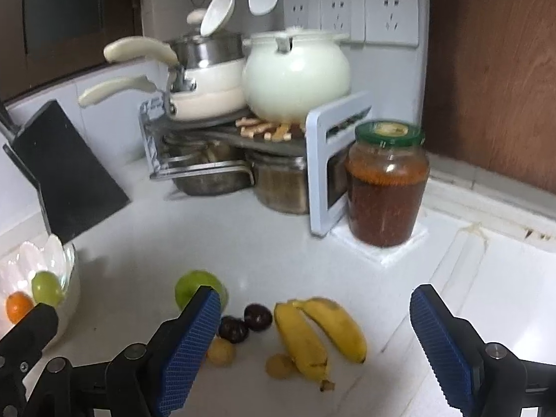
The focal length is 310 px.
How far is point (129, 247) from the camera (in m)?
0.39
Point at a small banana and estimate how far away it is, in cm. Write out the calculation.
Location: (328, 314)
Edge pixels: (325, 333), (346, 311)
Size in the image = sqrt((346 - 325)**2 + (333 - 311)**2) = 30 px
True size ~ 2.7 cm
Depth = focal length * true size / size in the image = 310 * 2.7 / 30 = 27.9 cm
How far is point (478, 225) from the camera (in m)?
0.41
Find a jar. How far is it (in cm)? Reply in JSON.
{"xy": [385, 164], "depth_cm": 32.4}
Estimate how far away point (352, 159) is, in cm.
34.6
